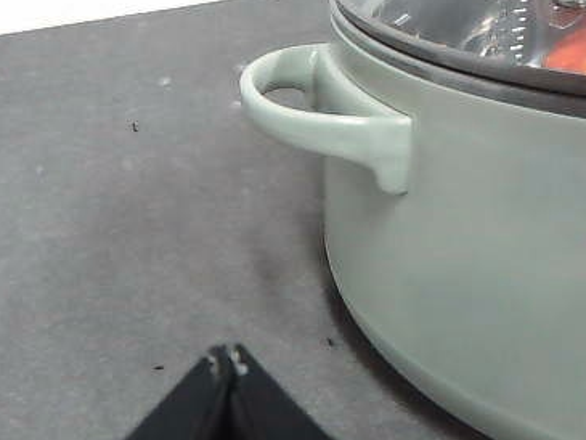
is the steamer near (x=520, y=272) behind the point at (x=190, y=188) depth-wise no
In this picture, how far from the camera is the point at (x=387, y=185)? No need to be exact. approx. 8 inches
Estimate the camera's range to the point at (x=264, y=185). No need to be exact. approx. 16 inches
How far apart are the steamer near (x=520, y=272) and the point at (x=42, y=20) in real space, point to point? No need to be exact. approx. 25 inches
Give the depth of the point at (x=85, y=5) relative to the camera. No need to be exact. approx. 28 inches
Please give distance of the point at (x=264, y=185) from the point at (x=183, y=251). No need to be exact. approx. 3 inches
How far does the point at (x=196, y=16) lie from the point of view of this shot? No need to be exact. approx. 28 inches
